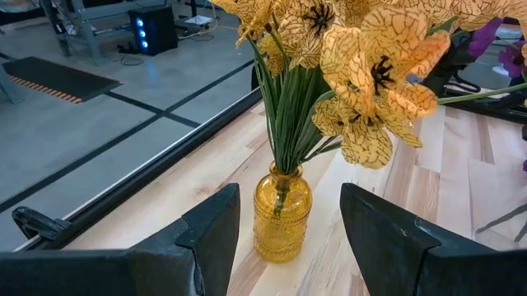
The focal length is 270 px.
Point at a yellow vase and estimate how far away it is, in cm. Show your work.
Position in the image: (281, 215)
Edges: (254, 212), (309, 212)
Size in the image = 309 - 254 = 55 px
Real size ≈ 5.9 cm
Depth = focal length × real size / size in the image = 270 × 5.9 / 55 = 29.0 cm
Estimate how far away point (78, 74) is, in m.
2.89
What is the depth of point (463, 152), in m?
0.51
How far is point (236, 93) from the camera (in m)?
2.64
